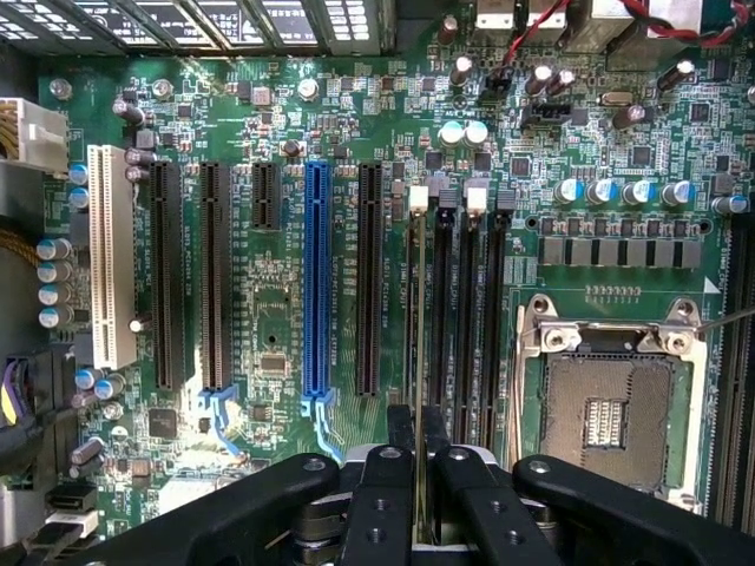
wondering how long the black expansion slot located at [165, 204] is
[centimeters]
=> I'd put the black expansion slot located at [165, 204] at 8.7 cm.
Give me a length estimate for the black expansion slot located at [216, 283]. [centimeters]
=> Roughly 8.7 cm at its longest.
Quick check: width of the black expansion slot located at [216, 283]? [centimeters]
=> Roughly 1.1 cm.
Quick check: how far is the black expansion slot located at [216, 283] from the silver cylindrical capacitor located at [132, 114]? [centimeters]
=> Somewhere around 7.2 cm.
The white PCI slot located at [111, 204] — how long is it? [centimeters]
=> It's about 8.3 cm long.
